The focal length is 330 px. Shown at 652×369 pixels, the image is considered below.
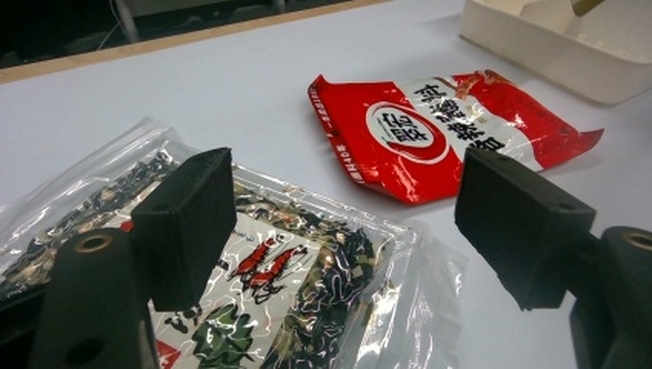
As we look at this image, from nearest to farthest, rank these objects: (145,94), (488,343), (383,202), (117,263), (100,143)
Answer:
(117,263) → (488,343) → (383,202) → (100,143) → (145,94)

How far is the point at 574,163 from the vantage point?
284 mm

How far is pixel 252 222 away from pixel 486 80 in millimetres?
279

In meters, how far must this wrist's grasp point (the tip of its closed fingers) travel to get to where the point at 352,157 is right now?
0.14

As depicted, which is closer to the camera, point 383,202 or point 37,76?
point 383,202

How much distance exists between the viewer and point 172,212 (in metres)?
0.07

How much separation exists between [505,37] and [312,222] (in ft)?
1.16

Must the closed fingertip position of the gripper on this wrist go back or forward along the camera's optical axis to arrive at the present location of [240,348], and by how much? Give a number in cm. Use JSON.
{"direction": "forward", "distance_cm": 4.2}

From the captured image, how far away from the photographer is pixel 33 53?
164.3 centimetres

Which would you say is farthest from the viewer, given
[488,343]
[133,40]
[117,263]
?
[133,40]

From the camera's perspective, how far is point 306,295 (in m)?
0.17

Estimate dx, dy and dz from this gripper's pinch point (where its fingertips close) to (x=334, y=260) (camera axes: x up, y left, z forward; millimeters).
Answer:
(-48, 0, 82)

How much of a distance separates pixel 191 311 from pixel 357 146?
16.2 cm

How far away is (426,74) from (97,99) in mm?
333

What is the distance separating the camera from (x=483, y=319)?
0.603 feet

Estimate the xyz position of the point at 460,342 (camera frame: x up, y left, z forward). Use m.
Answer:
(-0.082, -0.071, 0.174)

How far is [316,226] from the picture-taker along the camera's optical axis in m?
0.21

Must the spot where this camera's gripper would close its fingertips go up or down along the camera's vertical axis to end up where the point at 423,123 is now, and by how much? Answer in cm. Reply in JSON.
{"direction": "up", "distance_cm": 5.0}

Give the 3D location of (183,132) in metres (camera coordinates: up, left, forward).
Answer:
(0.043, 0.118, 0.276)

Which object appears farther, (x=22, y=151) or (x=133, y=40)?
(x=133, y=40)

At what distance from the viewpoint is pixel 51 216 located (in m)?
0.20

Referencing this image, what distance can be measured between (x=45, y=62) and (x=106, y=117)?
0.602 feet

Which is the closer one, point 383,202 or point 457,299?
point 457,299

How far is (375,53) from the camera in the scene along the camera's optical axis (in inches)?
15.94

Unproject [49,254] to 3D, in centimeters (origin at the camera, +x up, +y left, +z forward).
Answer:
(-3.8, 14.9, 17.9)

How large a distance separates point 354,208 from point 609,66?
30.8 centimetres

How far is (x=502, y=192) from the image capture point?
0.237ft
